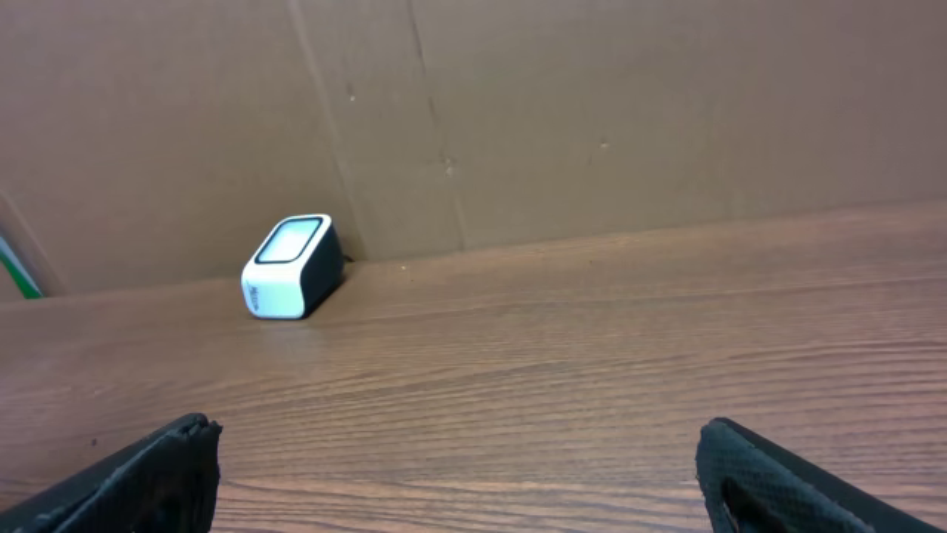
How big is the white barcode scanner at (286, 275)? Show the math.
Actual size ~ 14.1 cm
Opposite edges: (251, 312), (333, 229)
Apparent size = sqrt((333 - 251)**2 + (312 - 229)**2) = 117 px
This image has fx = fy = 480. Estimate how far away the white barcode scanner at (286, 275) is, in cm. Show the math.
Depth = focal length * actual size / apparent size = 480 * 14.1 / 117 = 57.8 cm
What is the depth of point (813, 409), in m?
0.308
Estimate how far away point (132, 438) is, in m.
0.427
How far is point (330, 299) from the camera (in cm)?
60.4
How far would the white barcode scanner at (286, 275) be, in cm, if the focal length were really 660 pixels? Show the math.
Depth = focal length * actual size / apparent size = 660 * 14.1 / 117 = 79.5 cm
